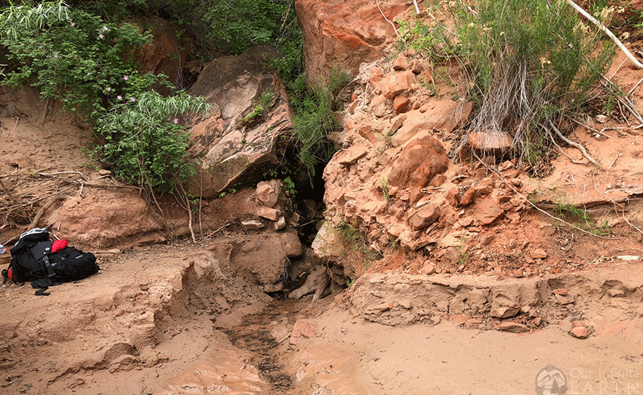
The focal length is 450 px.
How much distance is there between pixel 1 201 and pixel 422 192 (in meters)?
5.41

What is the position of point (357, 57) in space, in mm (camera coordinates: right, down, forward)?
(537, -2059, 6682)

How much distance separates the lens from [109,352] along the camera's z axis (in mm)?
4042

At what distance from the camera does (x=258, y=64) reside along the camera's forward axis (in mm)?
8000

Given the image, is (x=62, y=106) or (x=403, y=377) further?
(x=62, y=106)

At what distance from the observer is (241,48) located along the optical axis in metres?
8.31

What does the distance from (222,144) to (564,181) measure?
16.4 ft

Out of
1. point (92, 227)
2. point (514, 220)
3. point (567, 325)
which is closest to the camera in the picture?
point (567, 325)

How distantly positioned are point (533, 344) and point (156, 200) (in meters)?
5.65

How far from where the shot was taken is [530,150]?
14.0ft

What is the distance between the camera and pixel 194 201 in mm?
7223

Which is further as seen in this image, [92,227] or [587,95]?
[92,227]

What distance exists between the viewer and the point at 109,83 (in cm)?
681

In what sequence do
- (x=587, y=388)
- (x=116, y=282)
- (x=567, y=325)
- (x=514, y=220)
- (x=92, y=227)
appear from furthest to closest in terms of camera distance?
(x=92, y=227) → (x=116, y=282) → (x=514, y=220) → (x=567, y=325) → (x=587, y=388)

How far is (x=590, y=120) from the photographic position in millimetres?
4263

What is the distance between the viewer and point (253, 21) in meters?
8.17

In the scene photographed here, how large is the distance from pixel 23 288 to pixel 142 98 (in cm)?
303

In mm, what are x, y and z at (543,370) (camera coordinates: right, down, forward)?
(1444, 1125, 2967)

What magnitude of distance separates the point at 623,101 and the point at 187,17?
284 inches

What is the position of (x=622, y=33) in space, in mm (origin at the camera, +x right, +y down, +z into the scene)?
(3034, -1653, 4588)

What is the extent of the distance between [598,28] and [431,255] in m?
2.67

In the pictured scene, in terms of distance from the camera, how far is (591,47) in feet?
14.0

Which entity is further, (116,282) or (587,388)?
(116,282)
